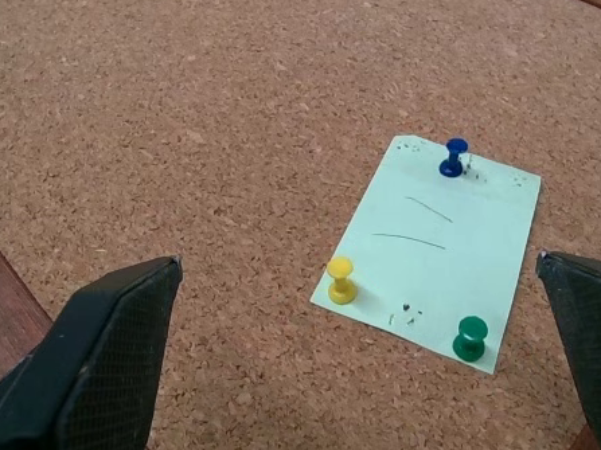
Let's figure out how wide the green note is.
About 0.050 metres.

What's the depth to the green note?
0.153 metres from the camera.

